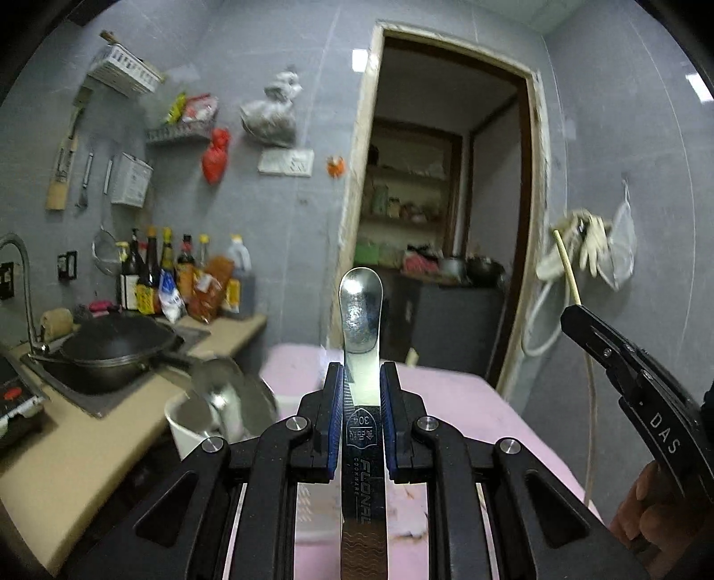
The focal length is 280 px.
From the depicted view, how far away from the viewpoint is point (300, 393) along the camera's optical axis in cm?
43.3

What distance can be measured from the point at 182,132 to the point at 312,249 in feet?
1.998

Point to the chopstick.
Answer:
(566, 263)

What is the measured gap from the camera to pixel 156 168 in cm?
72.7

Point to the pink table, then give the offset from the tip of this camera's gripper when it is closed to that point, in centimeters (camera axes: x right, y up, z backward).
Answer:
[451, 392], offset (18.3, -14.6, -37.0)

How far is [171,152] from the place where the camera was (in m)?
0.722

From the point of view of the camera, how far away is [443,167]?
199.6 cm

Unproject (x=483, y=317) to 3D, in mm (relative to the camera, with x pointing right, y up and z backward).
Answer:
(641, -84, -1307)

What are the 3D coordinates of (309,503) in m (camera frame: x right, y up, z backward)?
(-0.036, -0.149, -0.161)

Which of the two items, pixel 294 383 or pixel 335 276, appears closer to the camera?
pixel 294 383

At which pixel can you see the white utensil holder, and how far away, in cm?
[201,424], 18.0 cm

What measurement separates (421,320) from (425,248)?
0.990 meters

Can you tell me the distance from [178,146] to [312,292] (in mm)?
749

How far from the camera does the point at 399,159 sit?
6.645 ft

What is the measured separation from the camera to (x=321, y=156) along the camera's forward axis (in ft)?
2.544

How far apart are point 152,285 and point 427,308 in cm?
110.9

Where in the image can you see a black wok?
[116,352]

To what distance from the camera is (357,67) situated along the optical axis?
0.711 metres

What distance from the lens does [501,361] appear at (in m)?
1.029

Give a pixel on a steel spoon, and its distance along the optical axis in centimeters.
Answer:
[359, 308], 14.5 centimeters

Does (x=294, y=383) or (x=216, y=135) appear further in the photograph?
(x=216, y=135)
